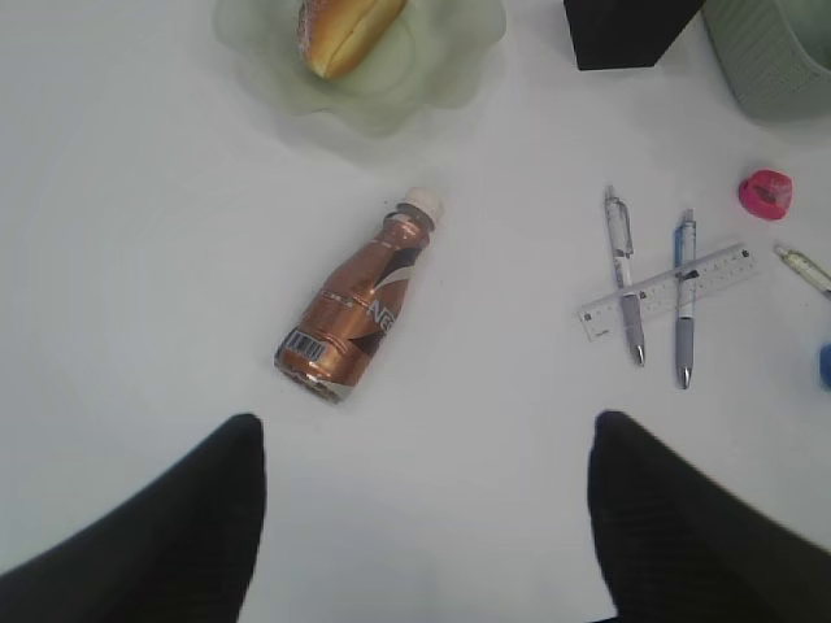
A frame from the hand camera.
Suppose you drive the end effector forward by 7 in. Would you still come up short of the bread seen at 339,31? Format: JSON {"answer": true}
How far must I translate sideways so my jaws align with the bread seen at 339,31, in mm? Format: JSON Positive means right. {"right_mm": -62}
